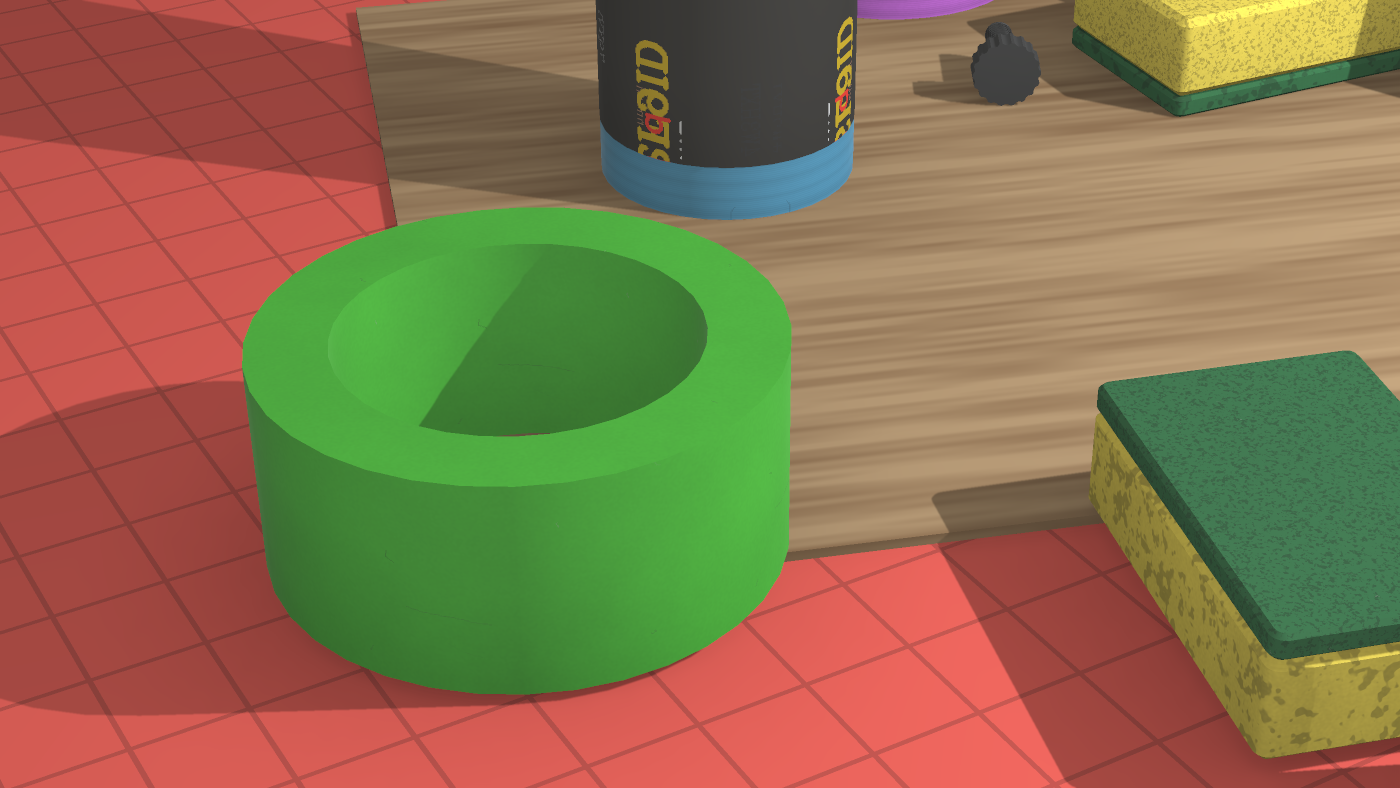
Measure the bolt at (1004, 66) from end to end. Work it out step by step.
Real size ~ 2.0 cm
Edge pixels: (981, 96), (1024, 41)
Apparent size = sqrt((1024 - 981)**2 + (96 - 41)**2) = 70 px
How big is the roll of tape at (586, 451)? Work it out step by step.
Real size ~ 10.5 cm
Edge pixels: (252, 447), (789, 454)
Apparent size = sqrt((789 - 252)**2 + (454 - 447)**2) = 537 px
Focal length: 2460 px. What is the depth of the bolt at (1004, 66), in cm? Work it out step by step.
Depth = focal length * real size / apparent size = 2460 * 2.0 / 70 = 70.3 cm
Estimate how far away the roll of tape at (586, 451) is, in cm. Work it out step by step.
Depth = focal length * real size / apparent size = 2460 * 10.5 / 537 = 48.1 cm
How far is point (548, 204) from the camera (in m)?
0.644
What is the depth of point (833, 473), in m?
0.535
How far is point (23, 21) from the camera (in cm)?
75.6
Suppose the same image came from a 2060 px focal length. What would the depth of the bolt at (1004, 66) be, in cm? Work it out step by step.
Depth = focal length * real size / apparent size = 2060 * 2.0 / 70 = 58.9 cm
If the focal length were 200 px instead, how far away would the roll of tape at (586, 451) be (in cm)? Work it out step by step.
Depth = focal length * real size / apparent size = 200 * 10.5 / 537 = 3.9 cm
